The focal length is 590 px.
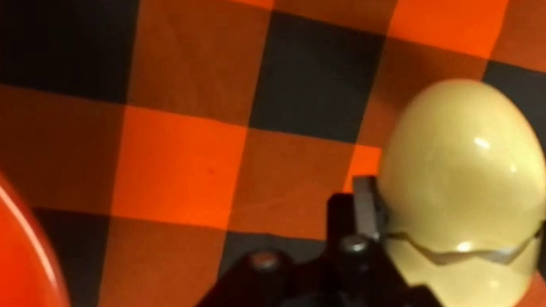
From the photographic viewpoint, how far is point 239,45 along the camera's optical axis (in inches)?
7.55

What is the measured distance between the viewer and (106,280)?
0.718ft

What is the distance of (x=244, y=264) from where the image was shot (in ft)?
0.392

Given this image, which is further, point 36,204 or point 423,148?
point 36,204

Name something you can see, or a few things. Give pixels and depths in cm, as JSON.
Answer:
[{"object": "tan egg", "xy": [463, 159], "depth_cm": 14.1}]

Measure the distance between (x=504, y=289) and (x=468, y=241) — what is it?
1.8 cm

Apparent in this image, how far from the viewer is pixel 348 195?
0.517ft

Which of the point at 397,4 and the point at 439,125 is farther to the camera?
the point at 397,4

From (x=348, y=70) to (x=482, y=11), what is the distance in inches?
2.03

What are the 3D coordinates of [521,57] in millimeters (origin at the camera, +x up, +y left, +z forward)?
(35, -91, 207)

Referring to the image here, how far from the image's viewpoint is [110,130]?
198 mm

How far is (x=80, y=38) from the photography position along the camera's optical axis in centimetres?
18.5

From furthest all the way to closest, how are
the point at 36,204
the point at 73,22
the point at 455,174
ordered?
the point at 36,204 → the point at 73,22 → the point at 455,174

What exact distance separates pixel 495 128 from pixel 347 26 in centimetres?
7.0

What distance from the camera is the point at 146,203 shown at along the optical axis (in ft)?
0.687

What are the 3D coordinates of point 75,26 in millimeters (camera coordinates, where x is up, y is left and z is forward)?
(38, 58, 184)

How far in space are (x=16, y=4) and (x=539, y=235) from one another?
160 millimetres

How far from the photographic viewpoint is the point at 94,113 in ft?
0.639
